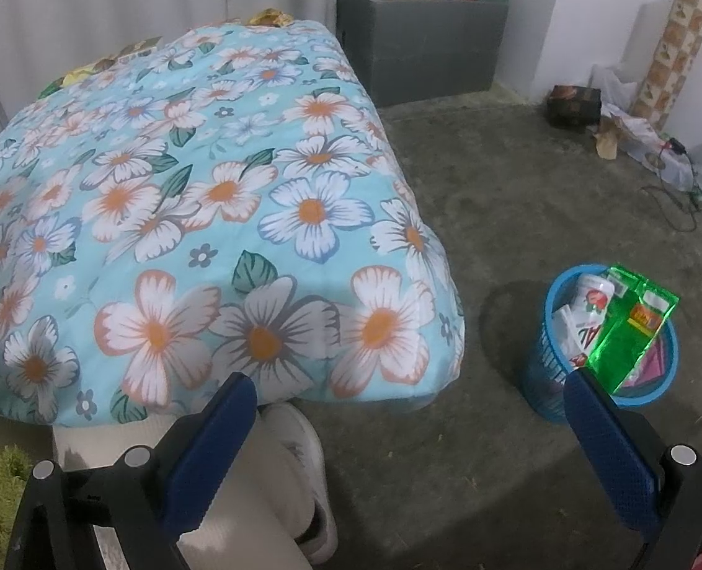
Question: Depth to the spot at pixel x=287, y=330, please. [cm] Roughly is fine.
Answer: 19

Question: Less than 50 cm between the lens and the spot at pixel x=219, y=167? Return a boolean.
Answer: True

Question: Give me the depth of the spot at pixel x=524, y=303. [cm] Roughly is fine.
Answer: 77

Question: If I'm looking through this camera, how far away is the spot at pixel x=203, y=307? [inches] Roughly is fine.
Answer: 7

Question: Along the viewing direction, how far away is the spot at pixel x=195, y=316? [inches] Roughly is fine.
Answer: 7

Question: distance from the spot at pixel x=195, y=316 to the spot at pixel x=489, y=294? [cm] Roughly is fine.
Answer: 71

